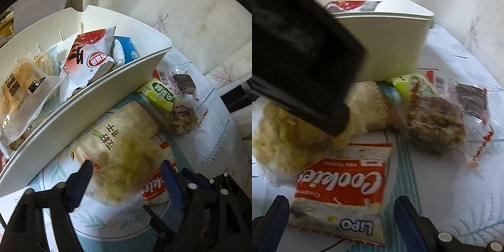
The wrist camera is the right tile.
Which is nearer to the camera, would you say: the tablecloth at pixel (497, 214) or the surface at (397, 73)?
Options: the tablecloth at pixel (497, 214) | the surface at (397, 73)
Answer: the tablecloth at pixel (497, 214)
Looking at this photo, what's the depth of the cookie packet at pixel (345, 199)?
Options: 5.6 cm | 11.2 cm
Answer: 11.2 cm
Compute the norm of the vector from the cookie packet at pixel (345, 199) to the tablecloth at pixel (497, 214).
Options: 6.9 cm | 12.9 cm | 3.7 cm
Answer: 12.9 cm
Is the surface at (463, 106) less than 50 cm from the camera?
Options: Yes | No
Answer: Yes
